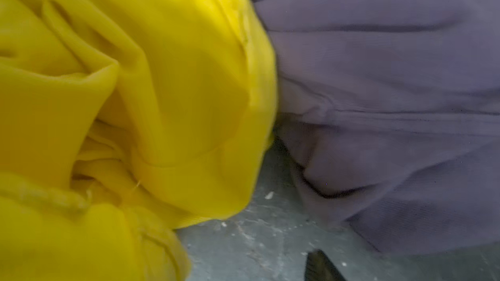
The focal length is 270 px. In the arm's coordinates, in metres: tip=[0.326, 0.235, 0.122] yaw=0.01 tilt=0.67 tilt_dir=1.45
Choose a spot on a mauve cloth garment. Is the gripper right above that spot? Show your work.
Mauve cloth garment: at (440, 46)
Spot straight below the gripper: (228, 223)
Error right in the picture ≈ 0.102 m
Error up in the picture ≈ 0.087 m
Picture right, in the arm's axes = (cos(yaw), sin(yaw)) = (cos(0.01), sin(0.01)) = (1.000, 0.010)
Picture up, in the arm's axes = (-sin(yaw), cos(yaw)) = (-0.010, 1.000)
Move = error right × picture right + error up × picture up = 0.102 × (1.000, 0.010) + 0.087 × (-0.010, 1.000) = (0.101, 0.088) m
New position = tip + move = (0.326, 0.235) + (0.101, 0.088) = (0.427, 0.323) m
Distance to move = √(0.101² + 0.088²) = 0.134 m
Lined up (within 0.02 m)? 0.134 ≥ 0.02, so no
